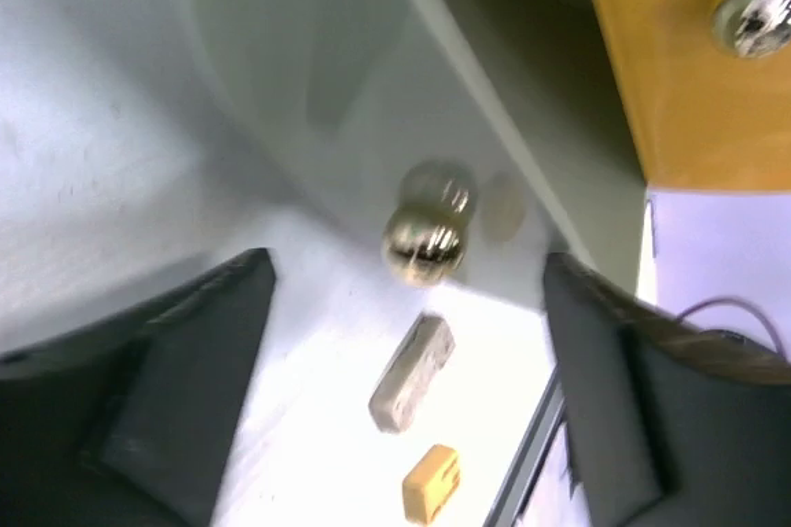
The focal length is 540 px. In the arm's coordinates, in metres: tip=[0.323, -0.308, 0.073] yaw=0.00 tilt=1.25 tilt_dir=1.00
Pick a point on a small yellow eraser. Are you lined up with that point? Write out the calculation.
Small yellow eraser: at (430, 485)
Where the gripper would land if lowered straight down: (405, 263)
Offset right in the image ≈ 0.092 m
Offset up in the image ≈ -0.110 m
Image right, in the arm's axes = (cos(yaw), sin(yaw)) = (cos(0.00), sin(0.00)) = (1.000, 0.000)
Image up, in the arm's axes = (-sin(yaw), cos(yaw)) = (0.000, 1.000)
Move = offset right × image right + offset up × image up = 0.092 × (1.000, 0.000) + (-0.110) × (0.000, 1.000) = (0.092, -0.110) m
New position = tip + move = (0.323, -0.308) + (0.092, -0.110) = (0.415, -0.418) m
Distance to move = √(0.092² + (-0.110)²) = 0.143 m
Lined up (within 0.02 m)? 0.143 ≥ 0.02, so no
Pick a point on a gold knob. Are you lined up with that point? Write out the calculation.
Gold knob: at (762, 4)
Where the gripper would land if lowered straight down: (405, 263)
Offset right in the image ≈ 0.026 m
Offset up in the image ≈ 0.064 m
Image right, in the arm's axes = (cos(yaw), sin(yaw)) = (cos(0.00), sin(0.00)) = (1.000, 0.000)
Image up, in the arm's axes = (-sin(yaw), cos(yaw)) = (0.000, 1.000)
Move = offset right × image right + offset up × image up = 0.026 × (1.000, 0.000) + 0.064 × (0.000, 1.000) = (0.026, 0.064) m
New position = tip + move = (0.323, -0.308) + (0.026, 0.064) = (0.349, -0.244) m
Distance to move = √(0.026² + 0.064²) = 0.069 m
Lined up (within 0.02 m)? 0.069 ≥ 0.02, so no
